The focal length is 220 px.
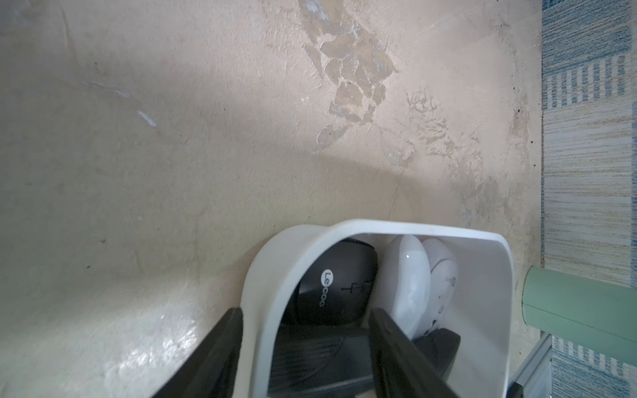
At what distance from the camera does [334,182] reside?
17.1 cm

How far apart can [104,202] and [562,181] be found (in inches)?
28.98

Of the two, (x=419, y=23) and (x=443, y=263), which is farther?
(x=419, y=23)

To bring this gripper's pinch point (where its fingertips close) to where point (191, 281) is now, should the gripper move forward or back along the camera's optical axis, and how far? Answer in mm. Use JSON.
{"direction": "forward", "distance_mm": 27}

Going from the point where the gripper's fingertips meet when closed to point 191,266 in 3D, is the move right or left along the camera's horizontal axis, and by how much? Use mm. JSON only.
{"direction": "left", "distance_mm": 64}

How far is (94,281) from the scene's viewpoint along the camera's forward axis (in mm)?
101

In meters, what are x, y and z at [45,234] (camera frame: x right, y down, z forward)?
(-0.111, 0.016, 0.093)

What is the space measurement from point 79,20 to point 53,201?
0.07 m

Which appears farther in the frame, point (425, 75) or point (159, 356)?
point (425, 75)

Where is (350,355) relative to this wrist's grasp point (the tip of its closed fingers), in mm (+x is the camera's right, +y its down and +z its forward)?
(23, 35, 30)

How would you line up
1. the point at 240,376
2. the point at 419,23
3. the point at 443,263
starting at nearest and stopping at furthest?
the point at 240,376 → the point at 443,263 → the point at 419,23

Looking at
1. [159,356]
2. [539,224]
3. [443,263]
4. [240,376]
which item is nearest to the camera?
[240,376]

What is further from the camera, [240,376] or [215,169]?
[215,169]

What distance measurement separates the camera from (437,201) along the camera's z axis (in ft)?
0.81

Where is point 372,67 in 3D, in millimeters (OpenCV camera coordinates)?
(53, -101, 190)

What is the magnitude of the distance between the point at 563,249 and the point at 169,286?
2.374 feet

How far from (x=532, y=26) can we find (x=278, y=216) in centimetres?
57.6

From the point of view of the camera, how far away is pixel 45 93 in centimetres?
9.3

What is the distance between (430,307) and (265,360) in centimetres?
17.0

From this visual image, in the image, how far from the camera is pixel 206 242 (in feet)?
0.41

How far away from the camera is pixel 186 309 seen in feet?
0.40

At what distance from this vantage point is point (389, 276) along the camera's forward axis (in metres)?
0.16

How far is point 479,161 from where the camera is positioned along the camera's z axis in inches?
11.75

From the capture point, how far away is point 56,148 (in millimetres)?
95

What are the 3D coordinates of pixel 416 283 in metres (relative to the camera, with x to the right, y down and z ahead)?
(0.078, 0.061, 0.162)

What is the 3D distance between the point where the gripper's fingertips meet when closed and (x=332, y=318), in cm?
5.0

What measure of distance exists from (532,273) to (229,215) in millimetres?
547
